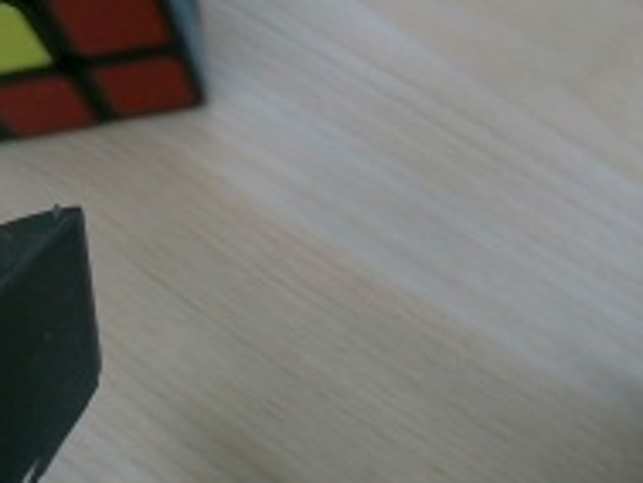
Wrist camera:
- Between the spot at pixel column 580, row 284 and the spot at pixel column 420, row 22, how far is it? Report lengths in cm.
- About 6.1 cm.
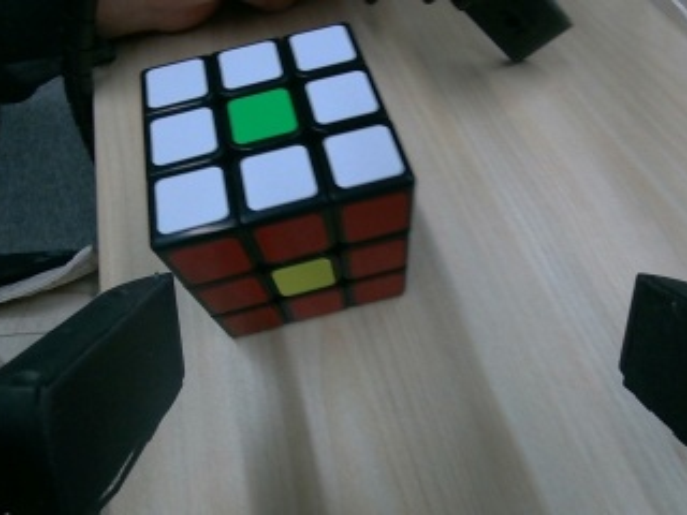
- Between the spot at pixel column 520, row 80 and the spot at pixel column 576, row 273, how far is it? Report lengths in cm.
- About 8.8 cm.
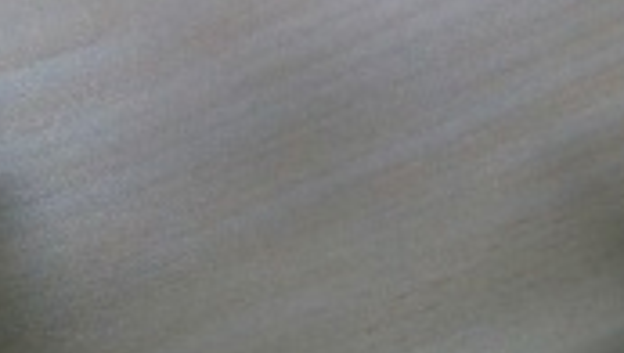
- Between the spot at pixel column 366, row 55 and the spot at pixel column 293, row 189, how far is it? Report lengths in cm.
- About 2.3 cm.
